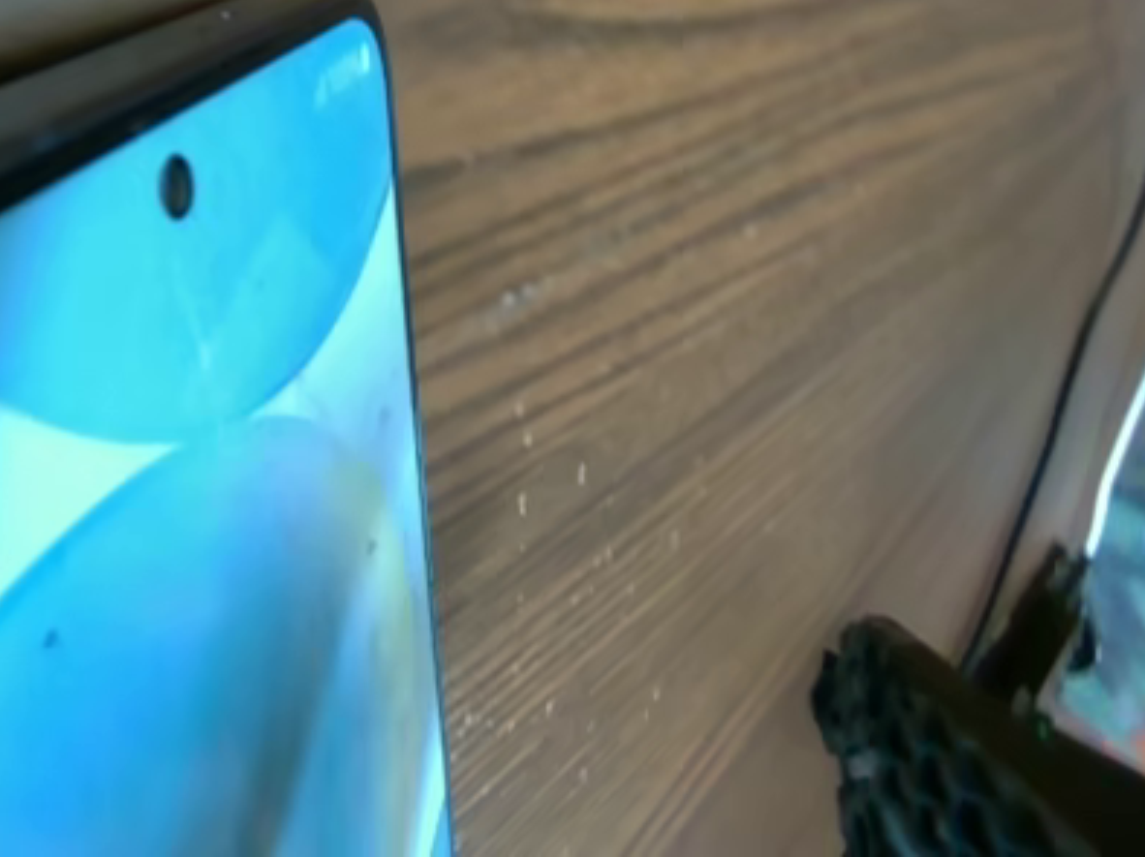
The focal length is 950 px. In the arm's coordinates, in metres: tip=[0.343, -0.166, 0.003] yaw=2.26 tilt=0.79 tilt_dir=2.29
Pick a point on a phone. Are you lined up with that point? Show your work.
Phone: pixel (4, 565)
Spot straight below the gripper: (414, 612)
Gap right in the image ≈ -0.039 m
Gap up in the image ≈ 0.033 m
Image right, in the arm's axes = (cos(yaw), sin(yaw)) = (cos(2.26), sin(2.26)) = (-0.636, 0.772)
Image up, in the arm's axes = (-sin(yaw), cos(yaw)) = (-0.772, -0.636)
Move = gap right × image right + gap up × image up = -0.039 × (-0.636, 0.772) + 0.033 × (-0.772, -0.636) = (-0.001, -0.051) m
New position = tip + move = (0.343, -0.166) + (-0.001, -0.051) = (0.342, -0.217) m
Distance to move = √((-0.001)² + (-0.051)²) = 0.051 m
Lined up (within 0.02 m)? 0.051 ≥ 0.02, so no
